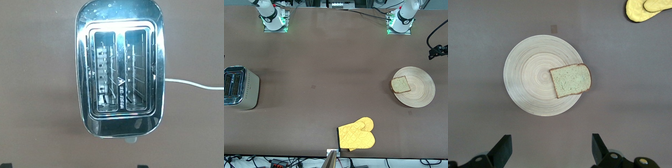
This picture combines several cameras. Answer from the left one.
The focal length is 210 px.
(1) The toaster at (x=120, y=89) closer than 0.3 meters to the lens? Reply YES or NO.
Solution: NO.
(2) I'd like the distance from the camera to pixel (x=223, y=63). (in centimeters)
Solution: 58.6 centimeters.
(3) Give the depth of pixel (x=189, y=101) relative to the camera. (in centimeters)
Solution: 59.1 centimeters.
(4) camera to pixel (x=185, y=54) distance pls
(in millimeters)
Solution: 571 millimeters.
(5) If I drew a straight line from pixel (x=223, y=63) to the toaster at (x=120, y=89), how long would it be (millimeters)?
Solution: 352 millimeters.
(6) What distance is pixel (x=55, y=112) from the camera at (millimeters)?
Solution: 555 millimeters.
